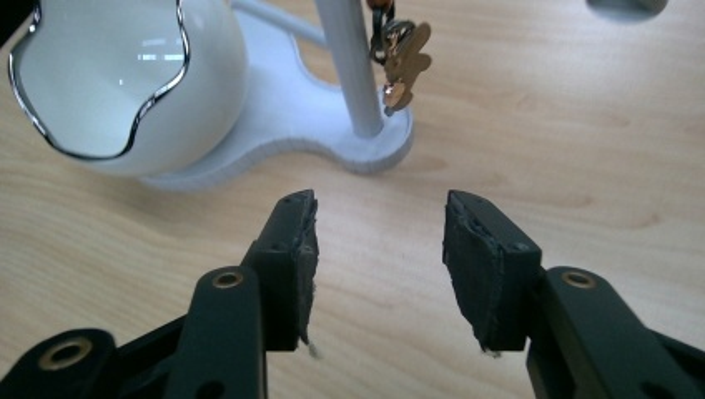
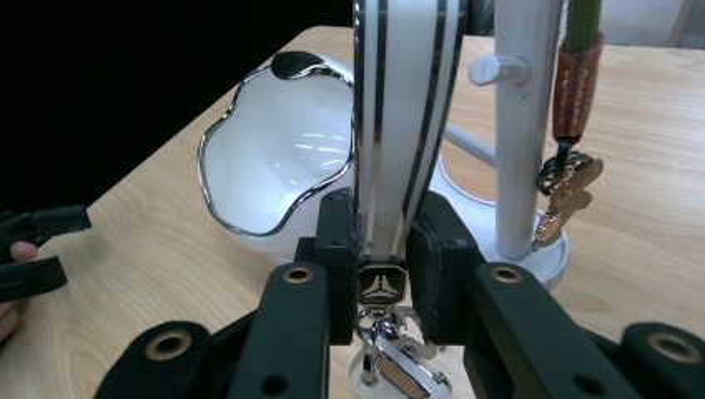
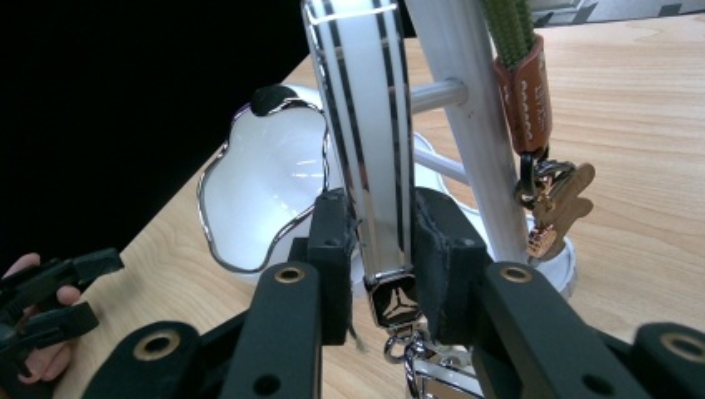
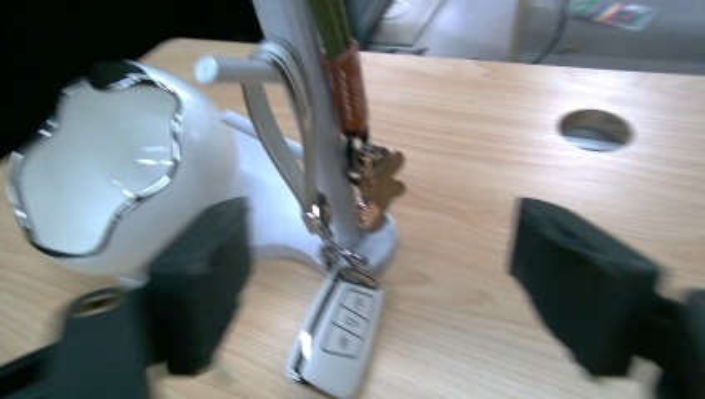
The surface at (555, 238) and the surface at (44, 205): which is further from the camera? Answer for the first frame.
The surface at (44, 205).

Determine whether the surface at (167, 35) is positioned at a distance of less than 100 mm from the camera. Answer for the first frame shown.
No.

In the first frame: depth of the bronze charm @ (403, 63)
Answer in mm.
187 mm.

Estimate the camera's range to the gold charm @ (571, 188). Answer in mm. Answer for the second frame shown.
165 mm.

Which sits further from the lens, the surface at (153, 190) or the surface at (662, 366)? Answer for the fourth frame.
The surface at (153, 190).

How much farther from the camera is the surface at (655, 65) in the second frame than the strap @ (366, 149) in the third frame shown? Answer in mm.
208 mm.

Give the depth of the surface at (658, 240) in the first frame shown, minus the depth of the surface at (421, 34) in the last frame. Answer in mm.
-1435 mm.

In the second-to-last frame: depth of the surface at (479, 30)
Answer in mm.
103 mm.

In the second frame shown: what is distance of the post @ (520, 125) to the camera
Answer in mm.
141 mm.

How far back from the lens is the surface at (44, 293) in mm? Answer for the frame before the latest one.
330 mm.

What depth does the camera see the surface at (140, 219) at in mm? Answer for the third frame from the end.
368 mm.

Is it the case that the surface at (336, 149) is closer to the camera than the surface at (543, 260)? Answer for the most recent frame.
No.

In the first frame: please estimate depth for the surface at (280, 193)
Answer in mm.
244 mm.

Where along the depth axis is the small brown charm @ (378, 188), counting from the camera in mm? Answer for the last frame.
197 mm.

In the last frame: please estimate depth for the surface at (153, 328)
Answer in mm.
64 mm.

